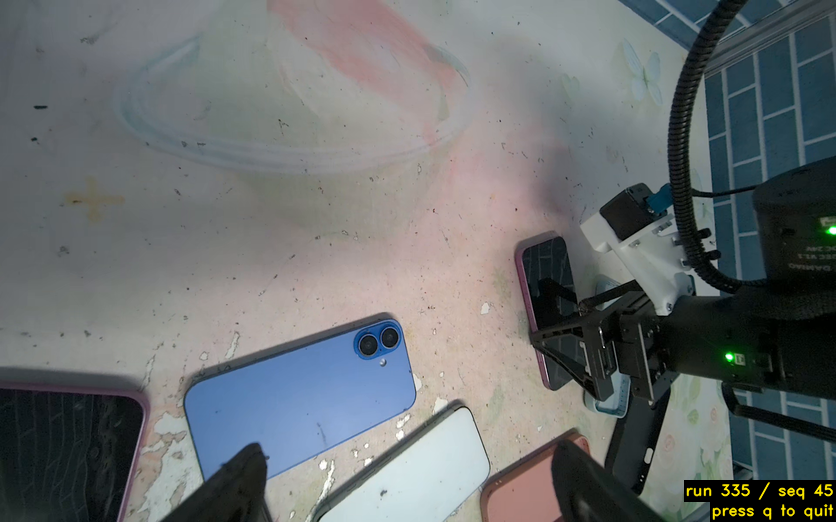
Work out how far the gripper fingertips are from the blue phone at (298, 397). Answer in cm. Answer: 13.0 cm.
